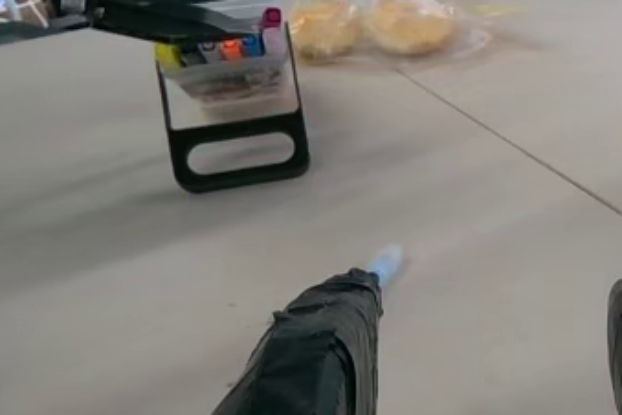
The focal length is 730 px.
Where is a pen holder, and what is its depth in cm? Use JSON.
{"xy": [246, 98], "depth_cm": 39.6}
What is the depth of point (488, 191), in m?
0.381
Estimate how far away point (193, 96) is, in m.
0.391
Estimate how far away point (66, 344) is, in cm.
30.1
